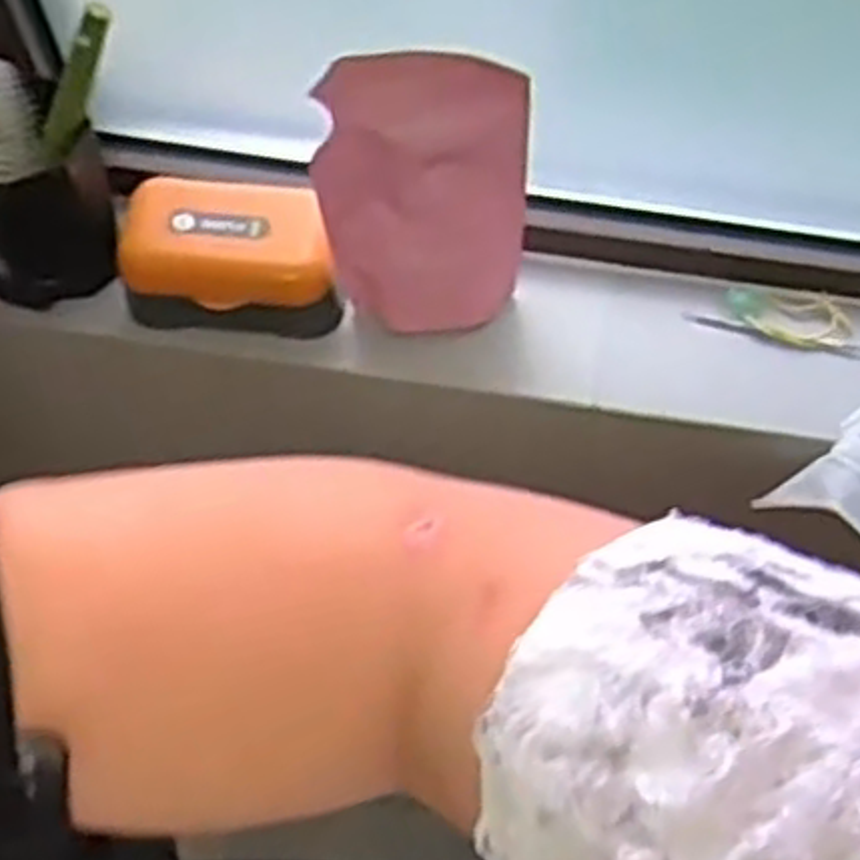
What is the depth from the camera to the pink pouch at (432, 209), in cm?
70.1
